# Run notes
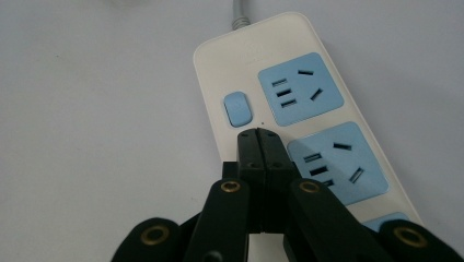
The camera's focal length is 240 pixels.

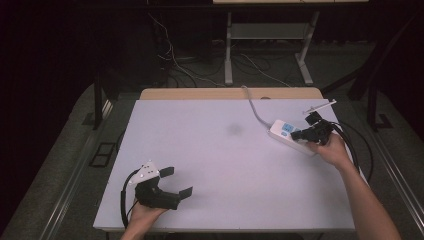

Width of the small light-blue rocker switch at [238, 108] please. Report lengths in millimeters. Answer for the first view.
12
